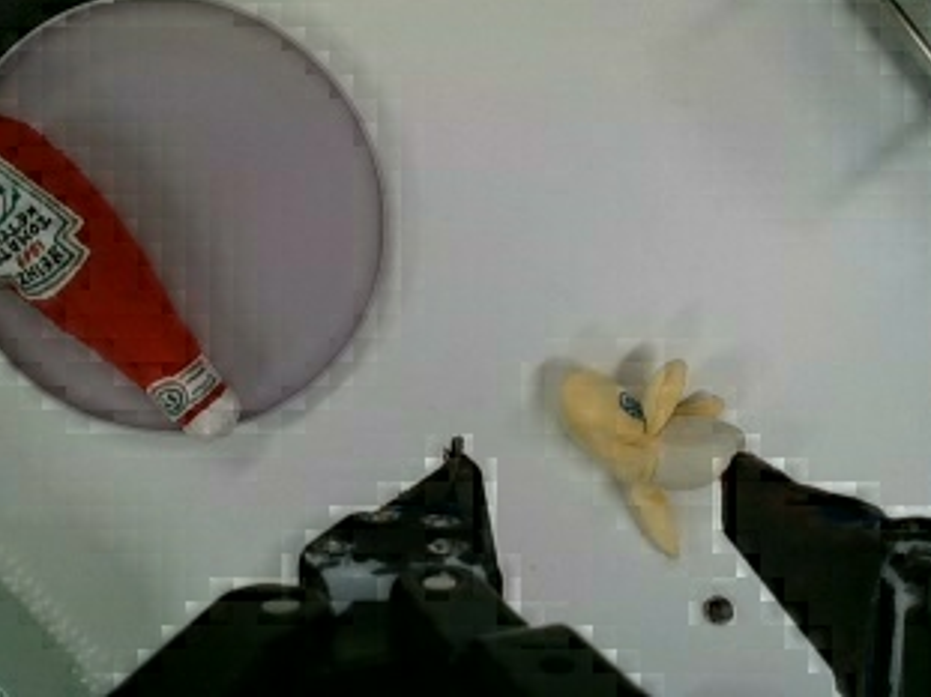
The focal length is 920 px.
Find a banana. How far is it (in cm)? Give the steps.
Location: (639, 429)
Edge pixels: (600, 468), (701, 393)
Size in pixels = sqrt((701 - 600)**2 + (468 - 393)**2) = 126 px
Actual size ~ 7.3 cm
Distance = focal length * actual size / size in pixels = 920 * 7.3 / 126 = 53.3 cm
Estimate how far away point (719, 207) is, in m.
0.54
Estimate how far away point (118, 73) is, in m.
0.51
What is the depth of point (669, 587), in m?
0.54
